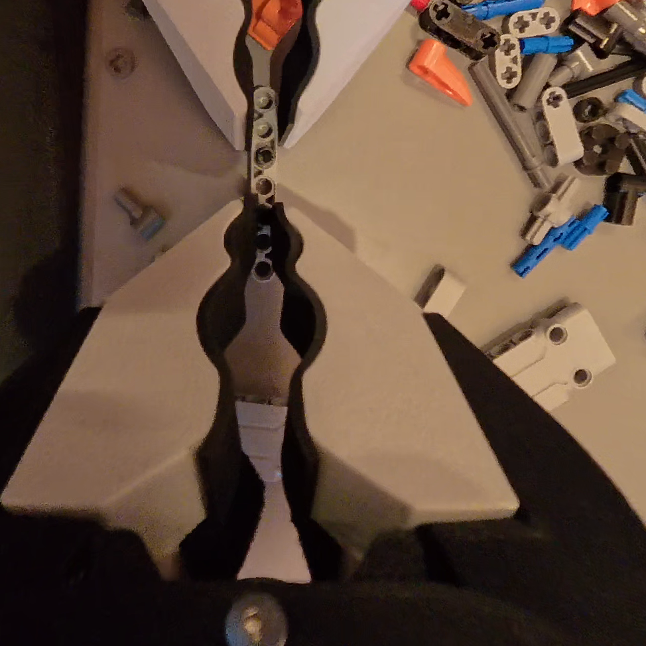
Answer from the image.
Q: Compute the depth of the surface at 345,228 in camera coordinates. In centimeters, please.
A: 16.5 centimeters
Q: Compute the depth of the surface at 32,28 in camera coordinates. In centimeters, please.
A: 12.0 centimeters
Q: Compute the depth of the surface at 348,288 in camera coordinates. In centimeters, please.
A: 10.2 centimeters
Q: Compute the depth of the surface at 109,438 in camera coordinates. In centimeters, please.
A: 7.1 centimeters
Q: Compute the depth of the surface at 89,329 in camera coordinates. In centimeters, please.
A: 8.6 centimeters
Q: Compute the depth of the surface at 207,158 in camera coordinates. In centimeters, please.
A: 15.2 centimeters
